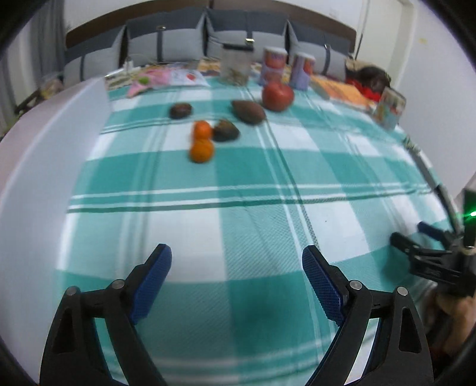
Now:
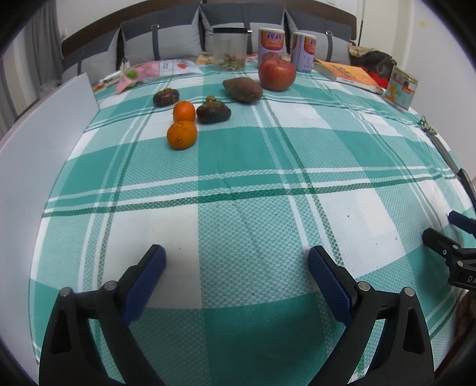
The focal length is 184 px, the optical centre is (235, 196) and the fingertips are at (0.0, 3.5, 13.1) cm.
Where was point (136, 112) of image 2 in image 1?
[153, 121]
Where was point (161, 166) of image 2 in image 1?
[186, 176]
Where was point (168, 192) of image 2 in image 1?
[194, 198]
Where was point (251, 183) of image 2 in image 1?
[257, 194]
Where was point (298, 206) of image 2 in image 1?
[290, 212]
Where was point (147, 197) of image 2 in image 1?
[177, 200]
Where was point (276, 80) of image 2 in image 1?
[277, 103]
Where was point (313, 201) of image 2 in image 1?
[300, 209]
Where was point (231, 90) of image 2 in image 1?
[238, 110]
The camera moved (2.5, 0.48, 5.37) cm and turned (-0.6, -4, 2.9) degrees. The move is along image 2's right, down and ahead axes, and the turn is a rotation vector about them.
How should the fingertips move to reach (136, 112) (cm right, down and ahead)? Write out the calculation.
Same point in image 1: (153, 121)
Lens distortion: too large to triangulate
Depth by eye ~ 24.5 cm
Right of the camera ~ -16.2 cm
Down from the camera ~ -13.7 cm
Offset = (right, down, depth) - fingertips = (-16.2, -13.7, 24.5) - (0.0, 3.5, 13.1) = (-16.2, -17.2, 11.4) cm
Is that point where the fingertips would close? no
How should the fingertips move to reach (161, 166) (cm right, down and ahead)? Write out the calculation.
Same point in image 1: (186, 176)
Lens distortion: too large to triangulate
Depth by eye ~ 16.5 cm
Right of the camera ~ -7.1 cm
Down from the camera ~ -2.9 cm
Offset = (right, down, depth) - fingertips = (-7.1, -2.9, 16.5) - (0.0, 3.5, 13.1) = (-7.1, -6.4, 3.4) cm
Is that point where the fingertips would close? no
